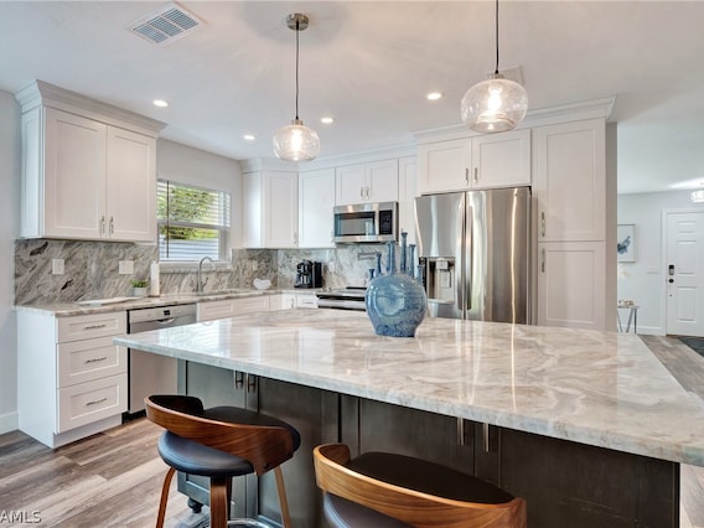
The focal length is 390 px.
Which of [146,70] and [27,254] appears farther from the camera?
[27,254]

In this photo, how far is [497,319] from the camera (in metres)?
3.05

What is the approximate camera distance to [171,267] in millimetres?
3865

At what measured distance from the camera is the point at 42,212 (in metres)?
2.67

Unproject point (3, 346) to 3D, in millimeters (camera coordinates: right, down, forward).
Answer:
(-2502, 591, 2765)

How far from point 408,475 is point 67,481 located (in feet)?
7.12

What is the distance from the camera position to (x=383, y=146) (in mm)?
4069

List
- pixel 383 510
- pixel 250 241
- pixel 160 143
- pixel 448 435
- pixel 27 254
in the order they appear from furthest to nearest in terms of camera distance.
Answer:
pixel 250 241, pixel 160 143, pixel 27 254, pixel 448 435, pixel 383 510

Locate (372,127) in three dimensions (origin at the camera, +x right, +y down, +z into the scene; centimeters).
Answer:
(18, -122, 347)

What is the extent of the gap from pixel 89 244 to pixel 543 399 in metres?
3.53

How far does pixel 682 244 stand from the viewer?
6.43 metres

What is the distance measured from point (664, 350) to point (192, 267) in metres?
6.32

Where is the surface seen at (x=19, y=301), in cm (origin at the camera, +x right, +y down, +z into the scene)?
(-243, 28, 282)

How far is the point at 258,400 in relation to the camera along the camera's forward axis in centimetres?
159

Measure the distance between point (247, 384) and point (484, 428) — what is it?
0.96 m

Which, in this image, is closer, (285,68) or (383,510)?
(383,510)

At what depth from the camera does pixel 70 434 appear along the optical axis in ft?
8.60

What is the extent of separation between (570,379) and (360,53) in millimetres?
1997

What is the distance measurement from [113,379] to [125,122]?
202 centimetres

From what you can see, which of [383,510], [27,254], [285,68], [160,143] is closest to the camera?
[383,510]

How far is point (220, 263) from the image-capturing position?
14.5ft

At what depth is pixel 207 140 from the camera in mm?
3870

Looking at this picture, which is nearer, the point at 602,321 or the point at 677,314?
the point at 602,321
